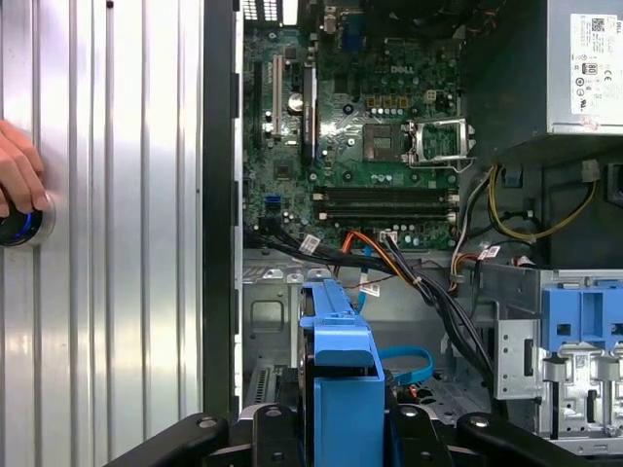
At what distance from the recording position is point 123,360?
0.434 metres

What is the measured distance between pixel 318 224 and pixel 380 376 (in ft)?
1.026

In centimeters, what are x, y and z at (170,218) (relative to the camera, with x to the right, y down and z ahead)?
(-15.7, -2.2, 43.7)

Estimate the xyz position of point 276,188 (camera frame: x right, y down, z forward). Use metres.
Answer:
(-0.035, -0.054, 0.423)

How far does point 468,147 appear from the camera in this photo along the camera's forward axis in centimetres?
40.8

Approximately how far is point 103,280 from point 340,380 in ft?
1.310

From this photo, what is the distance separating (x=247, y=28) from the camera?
0.419 m

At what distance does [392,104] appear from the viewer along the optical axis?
0.430 m

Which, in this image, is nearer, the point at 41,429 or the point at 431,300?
the point at 431,300

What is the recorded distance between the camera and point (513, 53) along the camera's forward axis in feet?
1.110

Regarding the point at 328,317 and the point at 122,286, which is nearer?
the point at 328,317

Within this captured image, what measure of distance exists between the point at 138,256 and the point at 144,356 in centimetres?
11.4

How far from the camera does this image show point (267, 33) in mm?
423

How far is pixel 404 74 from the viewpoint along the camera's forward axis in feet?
1.413

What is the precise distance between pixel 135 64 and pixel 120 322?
11.55 inches

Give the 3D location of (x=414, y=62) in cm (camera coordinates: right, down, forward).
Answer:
(11.8, -19.7, 43.1)

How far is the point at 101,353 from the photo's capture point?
43.3 centimetres

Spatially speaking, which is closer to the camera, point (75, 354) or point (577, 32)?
point (577, 32)

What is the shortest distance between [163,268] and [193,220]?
0.210 feet

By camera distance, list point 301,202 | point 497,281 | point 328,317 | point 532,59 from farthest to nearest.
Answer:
point 301,202 > point 497,281 > point 532,59 > point 328,317

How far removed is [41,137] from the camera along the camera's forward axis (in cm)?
43.0

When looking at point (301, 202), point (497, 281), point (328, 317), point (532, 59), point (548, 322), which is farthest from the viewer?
point (301, 202)

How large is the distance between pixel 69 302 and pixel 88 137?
0.187 meters
